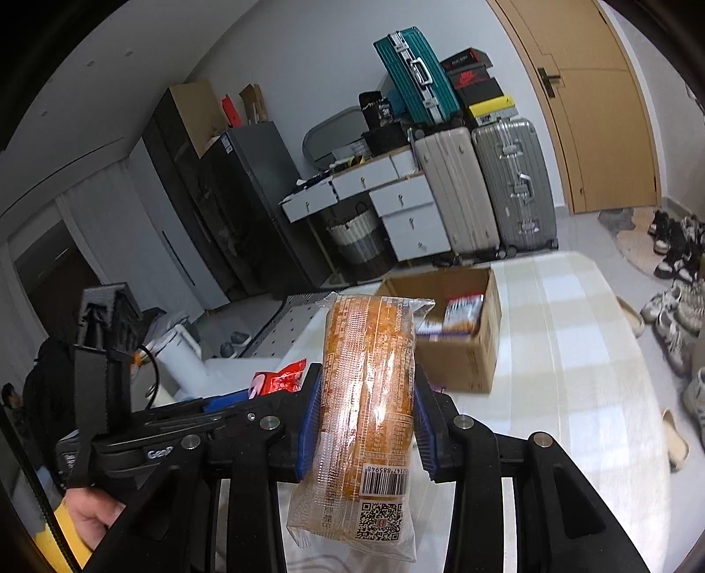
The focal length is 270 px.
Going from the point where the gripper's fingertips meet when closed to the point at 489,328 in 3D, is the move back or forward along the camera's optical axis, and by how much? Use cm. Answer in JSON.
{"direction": "forward", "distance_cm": 19.2}

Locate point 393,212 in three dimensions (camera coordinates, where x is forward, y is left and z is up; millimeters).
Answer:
(1650, -177, 597)

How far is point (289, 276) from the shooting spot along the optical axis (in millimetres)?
2308

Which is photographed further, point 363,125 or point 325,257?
point 325,257

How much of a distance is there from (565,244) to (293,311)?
206.9 centimetres

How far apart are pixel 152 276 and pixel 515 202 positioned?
3955mm

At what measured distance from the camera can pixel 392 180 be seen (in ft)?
4.946

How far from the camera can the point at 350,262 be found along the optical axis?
2.040m

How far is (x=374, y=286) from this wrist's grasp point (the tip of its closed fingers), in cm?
60.5

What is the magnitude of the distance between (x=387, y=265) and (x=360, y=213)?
0.438m

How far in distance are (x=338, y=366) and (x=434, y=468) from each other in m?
0.059

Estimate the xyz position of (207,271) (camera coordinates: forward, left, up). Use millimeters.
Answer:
(2917, 1943, 434)

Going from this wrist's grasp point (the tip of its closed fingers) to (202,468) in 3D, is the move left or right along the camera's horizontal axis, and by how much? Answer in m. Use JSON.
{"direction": "left", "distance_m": 0.045}

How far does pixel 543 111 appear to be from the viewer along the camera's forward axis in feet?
3.937

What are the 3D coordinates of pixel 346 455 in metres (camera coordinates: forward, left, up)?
(0.089, 0.007, -0.055)

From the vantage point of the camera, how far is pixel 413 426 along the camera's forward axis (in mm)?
100

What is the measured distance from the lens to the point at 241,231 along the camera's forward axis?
7.270 feet

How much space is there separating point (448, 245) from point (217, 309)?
118.76 inches

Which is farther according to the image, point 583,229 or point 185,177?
point 185,177

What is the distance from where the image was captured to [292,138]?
201.0cm

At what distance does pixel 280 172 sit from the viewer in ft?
6.569

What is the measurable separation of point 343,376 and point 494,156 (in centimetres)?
153.1

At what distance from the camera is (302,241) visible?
2157 mm

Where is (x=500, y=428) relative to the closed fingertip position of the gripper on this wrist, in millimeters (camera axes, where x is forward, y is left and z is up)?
(151, -165, -113)

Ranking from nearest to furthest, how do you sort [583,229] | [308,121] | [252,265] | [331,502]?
[331,502]
[583,229]
[308,121]
[252,265]

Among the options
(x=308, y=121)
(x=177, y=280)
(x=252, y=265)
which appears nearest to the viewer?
(x=308, y=121)

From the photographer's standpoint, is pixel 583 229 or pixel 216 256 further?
pixel 216 256
